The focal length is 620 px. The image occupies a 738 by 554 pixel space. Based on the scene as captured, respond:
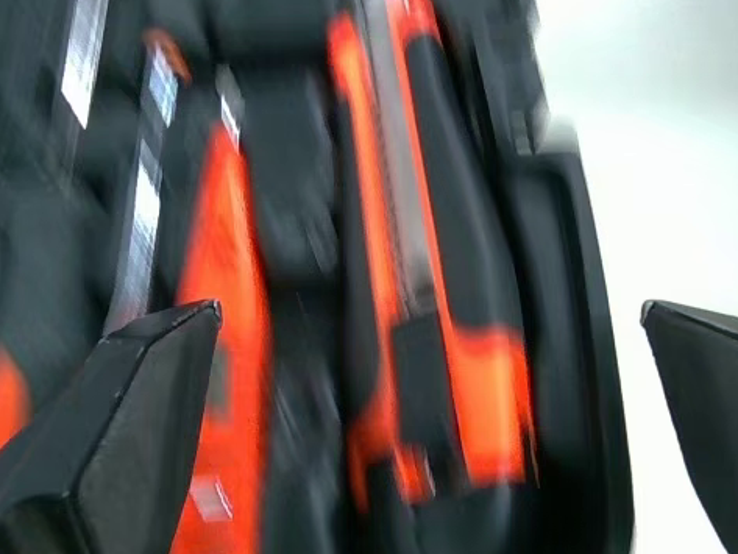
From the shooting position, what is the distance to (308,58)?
6.36 inches

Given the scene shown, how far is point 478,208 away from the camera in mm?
128

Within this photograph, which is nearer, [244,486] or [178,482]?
[178,482]

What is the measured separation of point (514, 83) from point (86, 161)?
4.05 inches

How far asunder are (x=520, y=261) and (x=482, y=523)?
0.176 ft

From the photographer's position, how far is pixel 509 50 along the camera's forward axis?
5.97 inches

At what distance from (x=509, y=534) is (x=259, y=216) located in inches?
3.25

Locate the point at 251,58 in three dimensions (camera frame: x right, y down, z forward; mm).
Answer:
(-31, -58, 164)

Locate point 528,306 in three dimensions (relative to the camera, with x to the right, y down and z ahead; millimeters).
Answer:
(32, 6, 123)

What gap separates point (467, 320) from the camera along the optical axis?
0.380 ft

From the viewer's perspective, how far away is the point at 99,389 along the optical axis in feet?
0.223

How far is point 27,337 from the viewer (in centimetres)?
12.1

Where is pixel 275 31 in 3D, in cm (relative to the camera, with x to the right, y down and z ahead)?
(-2.5, -6.5, 16.5)

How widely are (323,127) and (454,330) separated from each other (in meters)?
0.061

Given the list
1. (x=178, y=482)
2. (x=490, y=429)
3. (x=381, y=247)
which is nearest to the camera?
(x=178, y=482)

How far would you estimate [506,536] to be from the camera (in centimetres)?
9.9

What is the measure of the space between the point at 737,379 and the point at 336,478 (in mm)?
69

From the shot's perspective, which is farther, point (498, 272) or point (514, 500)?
point (498, 272)

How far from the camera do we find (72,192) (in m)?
0.141

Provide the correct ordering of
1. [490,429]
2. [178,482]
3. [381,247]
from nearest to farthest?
[178,482], [490,429], [381,247]

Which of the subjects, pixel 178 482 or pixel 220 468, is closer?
pixel 178 482

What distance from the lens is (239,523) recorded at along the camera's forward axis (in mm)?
107

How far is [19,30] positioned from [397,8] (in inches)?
3.97
